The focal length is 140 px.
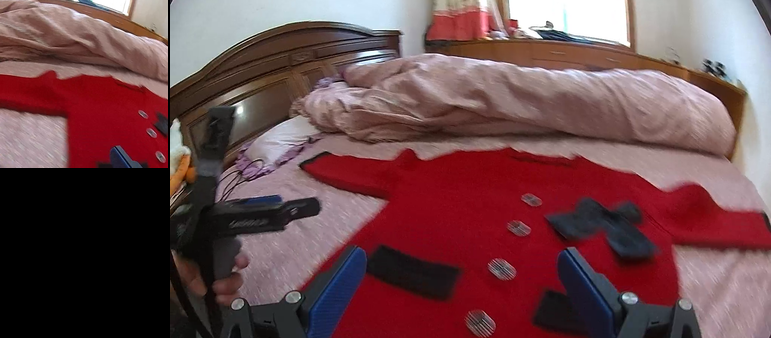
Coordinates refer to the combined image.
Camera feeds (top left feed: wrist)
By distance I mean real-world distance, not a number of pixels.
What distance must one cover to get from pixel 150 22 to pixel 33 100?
2.949m

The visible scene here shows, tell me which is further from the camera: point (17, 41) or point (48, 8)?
point (48, 8)

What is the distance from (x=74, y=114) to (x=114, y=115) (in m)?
0.100

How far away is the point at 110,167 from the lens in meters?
0.185

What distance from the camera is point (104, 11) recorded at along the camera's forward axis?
6.540 feet

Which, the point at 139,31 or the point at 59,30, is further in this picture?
the point at 139,31

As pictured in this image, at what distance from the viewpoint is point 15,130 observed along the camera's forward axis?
0.667 feet

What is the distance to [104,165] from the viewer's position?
0.185 meters

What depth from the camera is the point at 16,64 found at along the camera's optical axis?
39.1cm

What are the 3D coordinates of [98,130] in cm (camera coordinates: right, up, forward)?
(3.0, -8.8, 24.8)

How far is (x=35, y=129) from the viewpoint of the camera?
8.63 inches

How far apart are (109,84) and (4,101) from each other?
0.307 meters

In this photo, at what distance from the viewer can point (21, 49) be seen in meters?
0.430

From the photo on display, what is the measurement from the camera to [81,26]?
46.8 cm

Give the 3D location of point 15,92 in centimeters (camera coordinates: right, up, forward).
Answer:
(-15.2, -1.6, 27.3)

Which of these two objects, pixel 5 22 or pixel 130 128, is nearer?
pixel 130 128

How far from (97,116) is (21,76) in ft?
0.725

